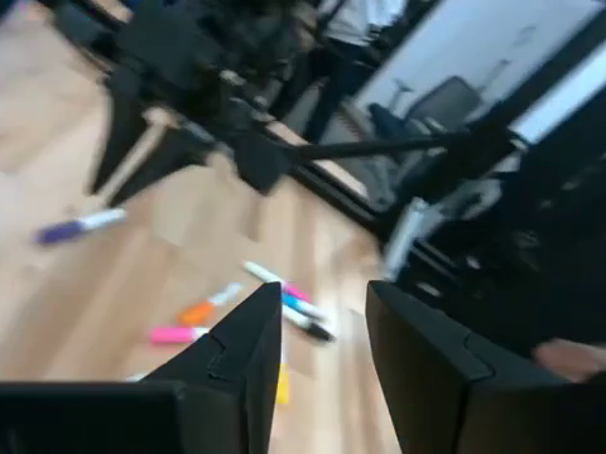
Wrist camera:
The purple marker located at (80, 227) lies roughly 29.7 cm from the fingertips.
